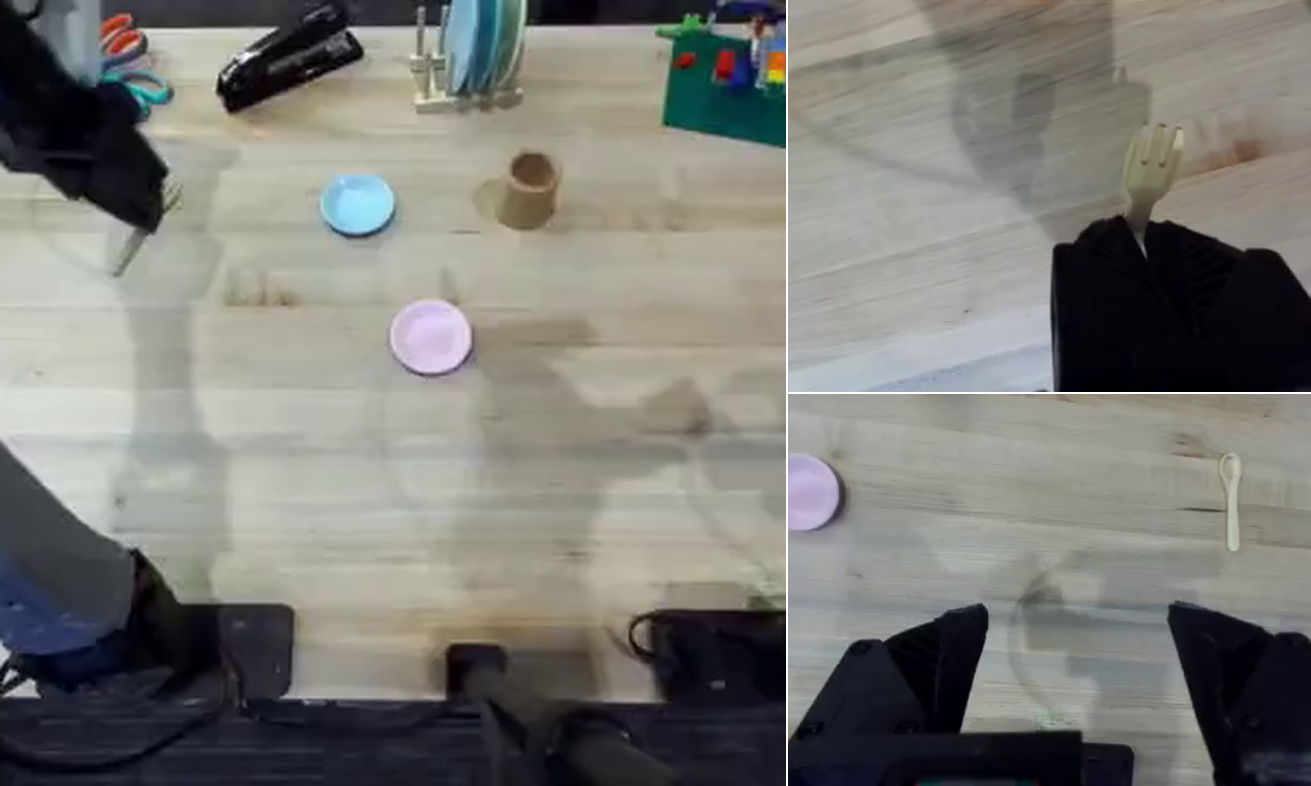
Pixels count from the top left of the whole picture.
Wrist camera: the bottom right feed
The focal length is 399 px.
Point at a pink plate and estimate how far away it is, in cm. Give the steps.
Location: (797, 492)
Endpoints: (801, 454), (801, 531)
Span in the image = 531 - 454 = 77 px
Physical span ≈ 7.9 cm
Distance from the camera = focal length * physical span / span in the image = 399 * 7.9 / 77 = 40.9 cm
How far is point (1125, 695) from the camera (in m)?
0.455
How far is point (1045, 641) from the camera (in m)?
0.446
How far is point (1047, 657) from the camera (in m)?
0.447
